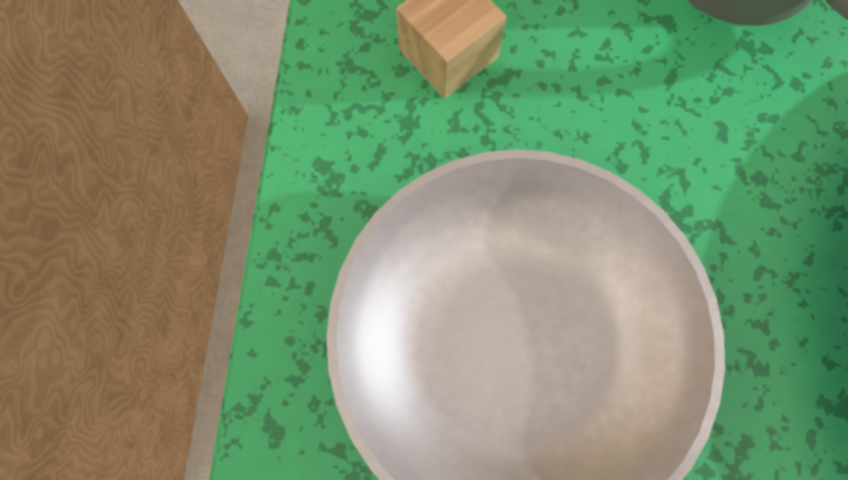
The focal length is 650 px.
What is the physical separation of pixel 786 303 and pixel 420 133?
145 mm

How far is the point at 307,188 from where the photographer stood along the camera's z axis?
239 millimetres

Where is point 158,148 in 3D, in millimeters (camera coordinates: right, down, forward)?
(-345, -119, 838)

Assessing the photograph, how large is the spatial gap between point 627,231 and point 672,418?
0.202ft

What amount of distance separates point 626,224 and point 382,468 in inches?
4.40

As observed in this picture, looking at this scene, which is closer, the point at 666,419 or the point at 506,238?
the point at 666,419

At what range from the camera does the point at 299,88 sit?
24.9cm

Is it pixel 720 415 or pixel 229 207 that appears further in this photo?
pixel 229 207

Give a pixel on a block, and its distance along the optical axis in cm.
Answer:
(450, 39), 22.4 cm

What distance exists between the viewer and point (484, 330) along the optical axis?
222 millimetres

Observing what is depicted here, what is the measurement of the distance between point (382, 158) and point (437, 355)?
0.08 meters

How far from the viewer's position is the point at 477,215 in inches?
8.90

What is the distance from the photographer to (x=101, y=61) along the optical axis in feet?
2.25

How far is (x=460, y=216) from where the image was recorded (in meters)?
0.23

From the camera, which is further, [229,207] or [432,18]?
[229,207]

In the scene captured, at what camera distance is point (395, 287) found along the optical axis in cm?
22.0

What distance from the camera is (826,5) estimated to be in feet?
0.85

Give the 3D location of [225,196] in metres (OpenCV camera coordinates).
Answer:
(-0.341, -0.075, 1.111)
